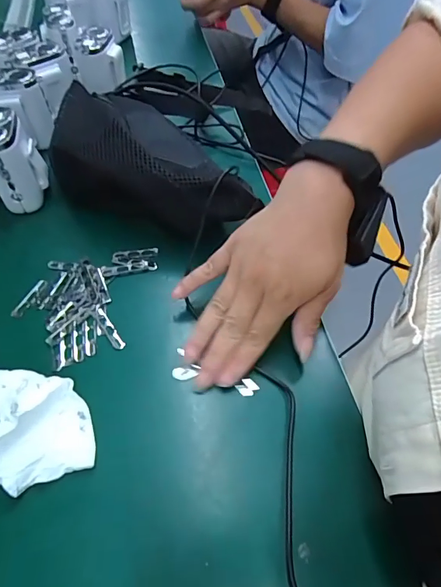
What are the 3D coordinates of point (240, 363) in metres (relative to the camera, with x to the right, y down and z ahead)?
(0.015, 0.054, 0.304)

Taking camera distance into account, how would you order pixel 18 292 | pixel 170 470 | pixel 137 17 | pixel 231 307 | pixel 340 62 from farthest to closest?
pixel 137 17 > pixel 340 62 > pixel 18 292 > pixel 231 307 > pixel 170 470

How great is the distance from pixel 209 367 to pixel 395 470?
0.155 metres

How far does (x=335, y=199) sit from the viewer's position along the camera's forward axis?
0.910 ft

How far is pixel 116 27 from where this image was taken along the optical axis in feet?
2.200

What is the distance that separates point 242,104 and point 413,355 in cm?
47.8

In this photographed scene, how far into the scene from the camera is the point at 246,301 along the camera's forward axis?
1.000ft

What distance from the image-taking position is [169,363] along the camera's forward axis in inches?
12.59

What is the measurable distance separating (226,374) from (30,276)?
24.4 cm

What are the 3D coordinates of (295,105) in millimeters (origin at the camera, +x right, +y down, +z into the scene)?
(150, -377, 799)

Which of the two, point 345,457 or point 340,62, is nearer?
point 345,457

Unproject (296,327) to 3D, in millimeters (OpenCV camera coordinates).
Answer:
(58, 26, 305)

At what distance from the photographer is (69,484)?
0.268m

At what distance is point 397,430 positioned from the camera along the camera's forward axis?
183 millimetres

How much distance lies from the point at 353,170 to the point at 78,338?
254mm

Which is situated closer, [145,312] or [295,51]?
[145,312]

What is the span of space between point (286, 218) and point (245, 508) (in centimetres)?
20.1

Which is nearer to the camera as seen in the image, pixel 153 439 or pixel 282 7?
pixel 153 439

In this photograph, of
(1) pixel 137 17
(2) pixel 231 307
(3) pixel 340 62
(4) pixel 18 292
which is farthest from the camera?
(1) pixel 137 17

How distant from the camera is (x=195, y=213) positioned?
36.0 cm

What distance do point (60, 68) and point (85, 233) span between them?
213mm

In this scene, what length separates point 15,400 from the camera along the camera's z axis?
10.96 inches

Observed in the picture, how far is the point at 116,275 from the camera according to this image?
376mm
